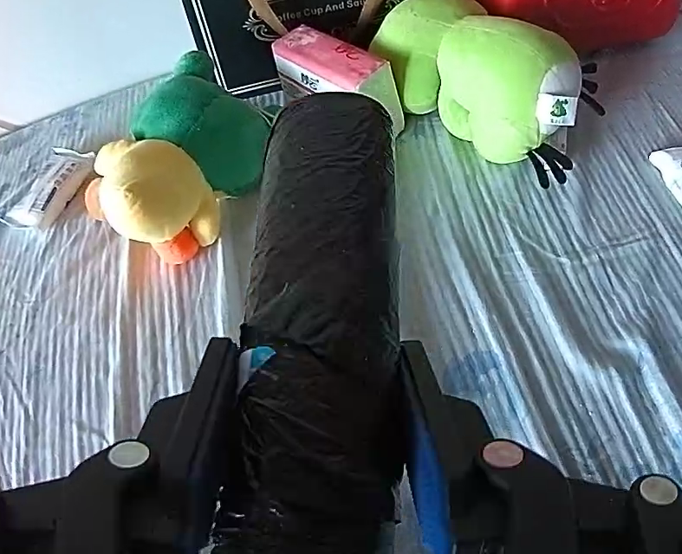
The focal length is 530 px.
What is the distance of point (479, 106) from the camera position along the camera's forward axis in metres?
0.419

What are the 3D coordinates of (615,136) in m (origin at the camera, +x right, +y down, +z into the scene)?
(0.277, -0.133, 0.469)

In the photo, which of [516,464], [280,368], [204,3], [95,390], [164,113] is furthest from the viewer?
[204,3]

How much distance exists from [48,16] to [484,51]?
50.4 centimetres

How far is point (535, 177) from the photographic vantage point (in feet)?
1.475

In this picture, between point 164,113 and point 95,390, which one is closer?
point 95,390

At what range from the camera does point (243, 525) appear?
0.285 feet

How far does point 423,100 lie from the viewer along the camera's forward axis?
46.7 cm

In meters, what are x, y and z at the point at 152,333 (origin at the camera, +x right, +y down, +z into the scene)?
(-0.148, 0.047, 0.403)

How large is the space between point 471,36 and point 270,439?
16.00 inches

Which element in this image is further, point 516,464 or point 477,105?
point 477,105

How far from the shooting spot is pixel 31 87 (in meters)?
0.580

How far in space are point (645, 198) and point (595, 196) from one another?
5.0 cm

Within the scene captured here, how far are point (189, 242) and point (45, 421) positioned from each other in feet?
0.626

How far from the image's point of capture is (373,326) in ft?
0.365

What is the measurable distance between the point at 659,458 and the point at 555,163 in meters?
0.256

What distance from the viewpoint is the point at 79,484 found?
0.071 meters

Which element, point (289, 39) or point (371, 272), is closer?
point (371, 272)

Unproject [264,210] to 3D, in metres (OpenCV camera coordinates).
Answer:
(-0.019, -0.017, 0.134)

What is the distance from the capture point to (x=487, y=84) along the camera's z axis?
0.404m

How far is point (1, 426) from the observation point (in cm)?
36.2

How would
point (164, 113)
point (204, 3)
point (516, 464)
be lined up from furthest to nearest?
point (204, 3) > point (164, 113) > point (516, 464)
